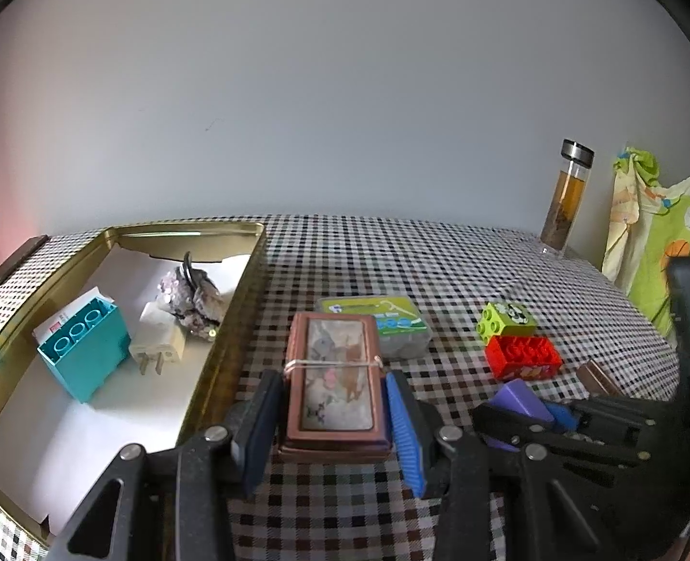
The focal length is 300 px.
[request] Determine whether the spot at 146,291 is positioned at a distance of less than 100 mm from the camera.
[reply] No.
[request] What distance separates the spot at 83,271 from the spot at 320,461 in millimetres? No need to be exact.
[reply] 286
[request] Could you estimate how much farther the spot at 509,176 is from the camera than the spot at 320,461 in millimetres? No need to be exact.
[reply] 351
[request] What distance separates the spot at 180,336 from the camera in millimetres? No need to be exact.
[reply] 174
